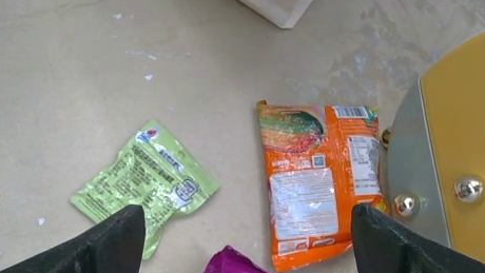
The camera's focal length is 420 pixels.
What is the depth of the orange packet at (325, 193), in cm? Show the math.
Real size ≈ 14.6 cm
Edge pixels: (317, 106), (332, 256)
Size in pixels = √((332 − 317)² + (256 − 106)²) = 151 px
Depth = focal length × real size ÷ size in pixels = 420 × 14.6 ÷ 151 = 40.6 cm
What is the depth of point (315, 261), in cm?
37.5
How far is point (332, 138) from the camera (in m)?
0.40
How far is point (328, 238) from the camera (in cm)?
38.4
